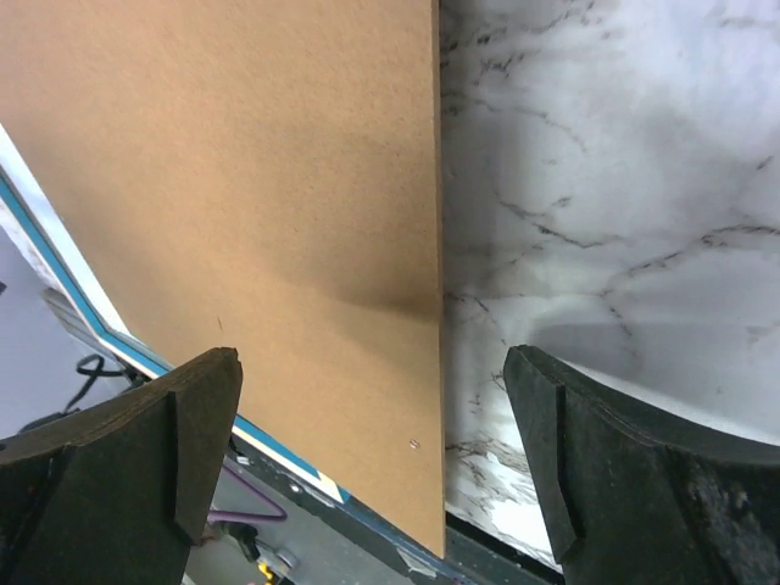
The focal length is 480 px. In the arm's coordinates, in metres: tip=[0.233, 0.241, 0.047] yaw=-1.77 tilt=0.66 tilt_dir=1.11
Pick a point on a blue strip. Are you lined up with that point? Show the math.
Blue strip: pixel (128, 347)
Spot straight below the gripper: (408, 324)
Error right in the picture ≈ -0.322 m
Error up in the picture ≈ -0.215 m
Picture right, in the arm's axes = (cos(yaw), sin(yaw)) = (cos(-1.77), sin(-1.77)) = (-0.198, -0.980)
Picture up, in the arm's axes = (-sin(yaw), cos(yaw)) = (0.980, -0.198)
Move = error right × picture right + error up × picture up = -0.322 × (-0.198, -0.980) + (-0.215) × (0.980, -0.198) = (-0.147, 0.358) m
Target = tip + move = (0.233, 0.241) + (-0.147, 0.358) = (0.086, 0.599) m
Distance to move = √((-0.147)² + 0.358²) = 0.387 m
Lined up (within 0.02 m)? 0.387 ≥ 0.02, so no
